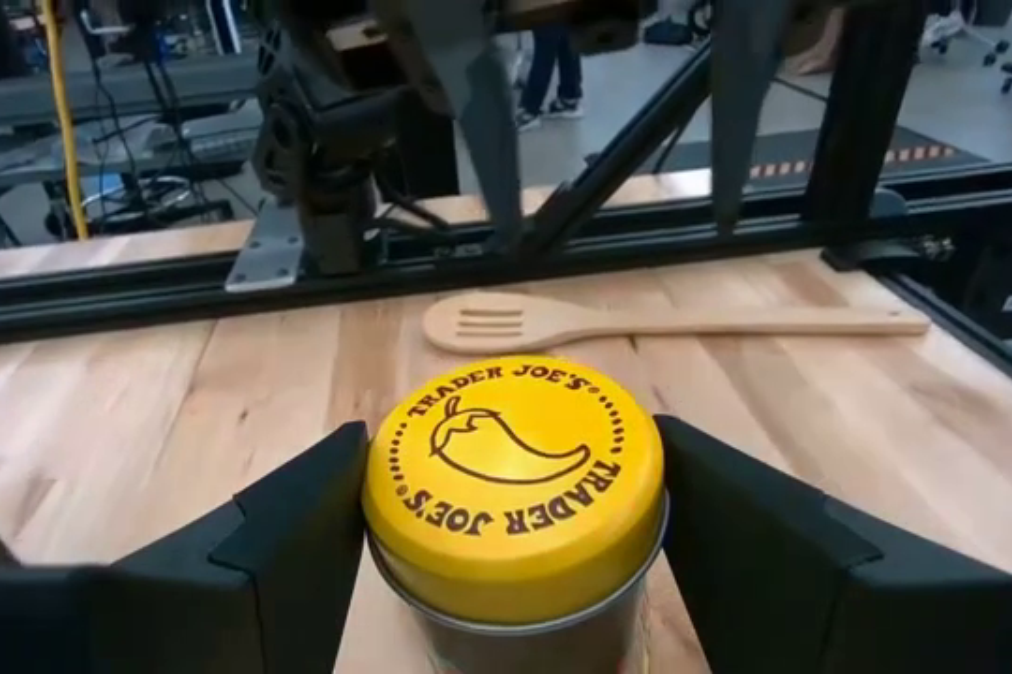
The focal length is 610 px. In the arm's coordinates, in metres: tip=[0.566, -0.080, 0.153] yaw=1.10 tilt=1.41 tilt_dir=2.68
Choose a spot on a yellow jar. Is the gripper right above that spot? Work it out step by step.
Yellow jar: at (512, 491)
Spot straight below the gripper: (516, 448)
Offset right in the image ~ -0.002 m
Offset up in the image ~ -0.021 m
Image right, in the arm's axes = (cos(yaw), sin(yaw)) = (cos(1.10), sin(1.10)) = (0.454, 0.891)
Image up, in the arm's axes = (-sin(yaw), cos(yaw)) = (-0.891, 0.454)
Move = offset right * image right + offset up * image up = -0.002 * (0.454, 0.891) + (-0.021) * (-0.891, 0.454) = (0.018, -0.011) m
Target = tip + move = (0.566, -0.080) + (0.018, -0.011) = (0.584, -0.091) m
Length of the move = sqrt(0.018**2 + (-0.011)**2) = 0.021 m
Lined up (within 0.02 m)? 0.021 >= 0.02, so no
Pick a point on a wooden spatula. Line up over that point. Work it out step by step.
Wooden spatula: at (662, 324)
Spot straight below the gripper: (516, 448)
Offset right in the image ~ 0.103 m
Offset up in the image ~ 0.247 m
Image right, in the arm's axes = (cos(yaw), sin(yaw)) = (cos(1.10), sin(1.10)) = (0.454, 0.891)
Image up, in the arm's axes = (-sin(yaw), cos(yaw)) = (-0.891, 0.454)
Move = offset right * image right + offset up * image up = 0.103 * (0.454, 0.891) + 0.247 * (-0.891, 0.454) = (-0.173, 0.204) m
Target = tip + move = (0.566, -0.080) + (-0.173, 0.204) = (0.393, 0.124) m
Length of the move = sqrt((-0.173)**2 + 0.204**2) = 0.267 m
Lined up to begin with (within 0.02 m)? 0.267 >= 0.02, so no
